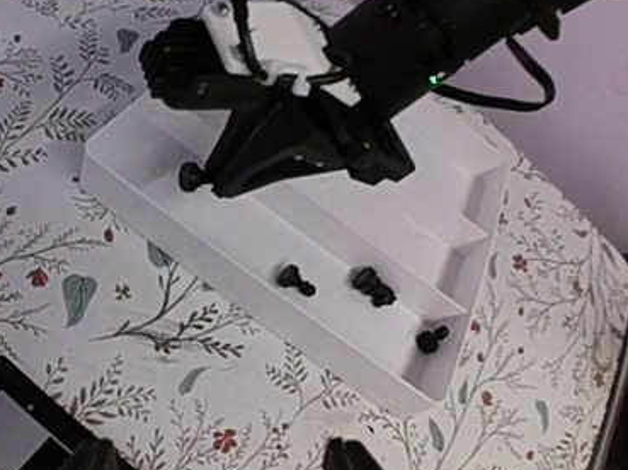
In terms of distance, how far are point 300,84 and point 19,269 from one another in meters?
0.186

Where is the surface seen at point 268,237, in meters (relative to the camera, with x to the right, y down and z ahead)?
(-0.030, 0.002, 0.384)

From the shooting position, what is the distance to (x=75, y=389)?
279 millimetres

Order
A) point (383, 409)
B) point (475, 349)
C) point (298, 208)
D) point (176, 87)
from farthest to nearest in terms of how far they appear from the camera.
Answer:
point (475, 349) > point (298, 208) > point (383, 409) > point (176, 87)

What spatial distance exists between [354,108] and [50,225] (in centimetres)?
18.9

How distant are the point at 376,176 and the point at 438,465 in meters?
0.196

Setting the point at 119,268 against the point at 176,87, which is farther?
the point at 119,268

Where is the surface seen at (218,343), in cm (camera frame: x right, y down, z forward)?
(-5.4, 6.3, 33.1)

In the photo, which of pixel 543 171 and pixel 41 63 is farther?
pixel 543 171

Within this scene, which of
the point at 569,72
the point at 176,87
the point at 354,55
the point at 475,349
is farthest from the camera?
the point at 569,72

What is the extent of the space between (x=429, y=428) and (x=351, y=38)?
9.79 inches

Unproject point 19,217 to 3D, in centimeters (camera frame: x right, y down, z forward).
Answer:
(-17.2, -0.8, 31.0)

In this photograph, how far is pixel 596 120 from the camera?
59.0cm

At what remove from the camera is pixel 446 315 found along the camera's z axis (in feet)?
1.301

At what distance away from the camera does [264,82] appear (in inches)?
8.83

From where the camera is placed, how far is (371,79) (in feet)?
0.878

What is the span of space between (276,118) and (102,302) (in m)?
0.142

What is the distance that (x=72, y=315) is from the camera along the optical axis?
29.7 cm

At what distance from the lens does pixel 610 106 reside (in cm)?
57.4

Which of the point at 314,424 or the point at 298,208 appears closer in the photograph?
the point at 314,424

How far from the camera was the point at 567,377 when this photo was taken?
451 mm

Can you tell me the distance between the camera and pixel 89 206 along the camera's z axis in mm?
336

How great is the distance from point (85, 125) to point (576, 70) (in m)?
0.498
